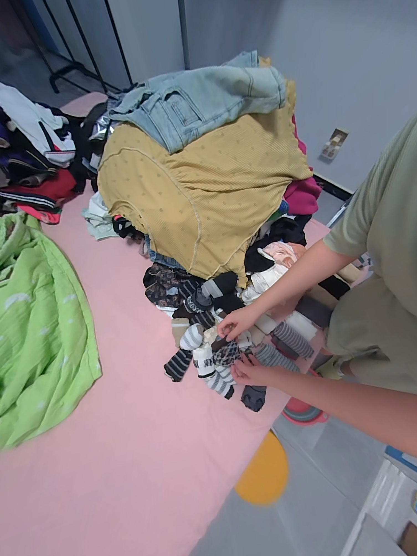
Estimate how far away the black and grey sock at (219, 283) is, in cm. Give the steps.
Opposite edges: (201, 292), (237, 279)
True size ≈ 12.1 cm
Apparent size = sqrt((237 - 201)^2 + (292 - 279)^2) = 38 px
Focal length ≈ 190 px
Distance = focal length * true size / apparent size = 190 * 12.1 / 38 = 60.5 cm
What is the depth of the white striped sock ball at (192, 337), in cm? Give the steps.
Opposite edges: (191, 325), (191, 351)
True size ≈ 7.6 cm
Apparent size = 351 - 325 = 26 px
Distance = focal length * true size / apparent size = 190 * 7.6 / 26 = 55.5 cm
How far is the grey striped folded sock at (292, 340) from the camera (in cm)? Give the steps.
Opposite edges: (276, 326), (312, 355)
True size ≈ 14.6 cm
Apparent size = sqrt((312 - 276)^2 + (355 - 326)^2) = 46 px
Distance = focal length * true size / apparent size = 190 * 14.6 / 46 = 60.3 cm
